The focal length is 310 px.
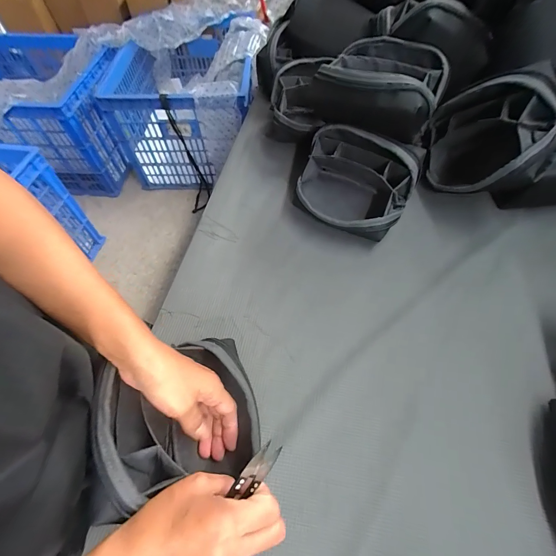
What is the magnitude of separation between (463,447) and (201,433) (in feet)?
0.93

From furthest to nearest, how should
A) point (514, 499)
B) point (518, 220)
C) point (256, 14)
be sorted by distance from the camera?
point (256, 14) > point (518, 220) > point (514, 499)

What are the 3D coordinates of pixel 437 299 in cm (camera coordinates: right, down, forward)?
(22.6, 3.0, 43.4)

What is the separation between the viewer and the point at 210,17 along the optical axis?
6.929 ft

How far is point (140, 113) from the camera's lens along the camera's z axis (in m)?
1.49

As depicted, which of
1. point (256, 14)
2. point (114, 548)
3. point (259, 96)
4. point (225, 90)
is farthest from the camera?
point (256, 14)

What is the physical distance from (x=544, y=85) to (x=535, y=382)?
13.80 inches

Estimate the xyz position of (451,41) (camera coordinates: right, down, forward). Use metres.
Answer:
(0.273, -0.371, 0.480)

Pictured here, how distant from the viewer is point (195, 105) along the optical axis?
1423 millimetres

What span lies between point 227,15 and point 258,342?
2561 millimetres

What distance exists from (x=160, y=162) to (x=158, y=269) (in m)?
0.66

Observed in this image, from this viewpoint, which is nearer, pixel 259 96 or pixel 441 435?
pixel 441 435

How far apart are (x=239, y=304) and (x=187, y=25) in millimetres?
2518

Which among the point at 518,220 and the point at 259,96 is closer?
the point at 518,220

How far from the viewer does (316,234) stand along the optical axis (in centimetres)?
49.0

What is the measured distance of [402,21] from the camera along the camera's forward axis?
0.45 metres

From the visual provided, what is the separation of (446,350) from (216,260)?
0.34 m

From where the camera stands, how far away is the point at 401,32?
1.466 ft

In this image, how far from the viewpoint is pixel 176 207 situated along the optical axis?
1.75 meters

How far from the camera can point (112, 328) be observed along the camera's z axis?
0.838ft

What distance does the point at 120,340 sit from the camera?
25.6 cm

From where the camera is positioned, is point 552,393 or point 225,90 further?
point 225,90

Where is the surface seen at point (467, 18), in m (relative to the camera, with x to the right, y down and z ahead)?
(0.275, -0.375, 0.442)
